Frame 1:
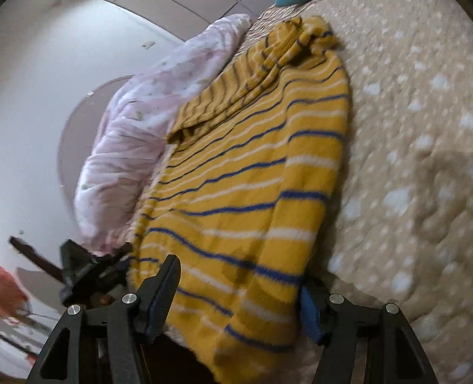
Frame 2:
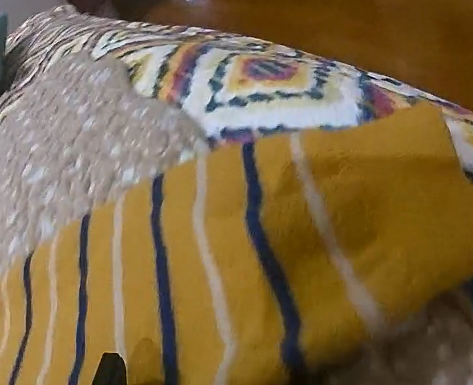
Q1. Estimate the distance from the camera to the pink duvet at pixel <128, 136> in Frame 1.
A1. roughly 647 millimeters

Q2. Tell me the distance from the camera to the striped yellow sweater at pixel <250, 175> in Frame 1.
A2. roughly 173 millimeters

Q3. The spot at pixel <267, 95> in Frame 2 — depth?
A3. roughly 213 millimeters

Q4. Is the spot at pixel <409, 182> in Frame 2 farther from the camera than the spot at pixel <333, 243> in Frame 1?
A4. yes

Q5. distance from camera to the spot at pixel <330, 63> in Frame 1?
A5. roughly 150 millimeters

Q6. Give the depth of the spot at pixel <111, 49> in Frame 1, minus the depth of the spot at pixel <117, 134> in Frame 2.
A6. 1138 millimeters

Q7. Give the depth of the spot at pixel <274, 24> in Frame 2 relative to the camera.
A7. roughly 1329 millimeters

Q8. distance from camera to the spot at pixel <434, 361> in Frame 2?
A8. roughly 97 millimeters

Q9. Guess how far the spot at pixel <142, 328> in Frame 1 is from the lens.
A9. roughly 58 millimeters

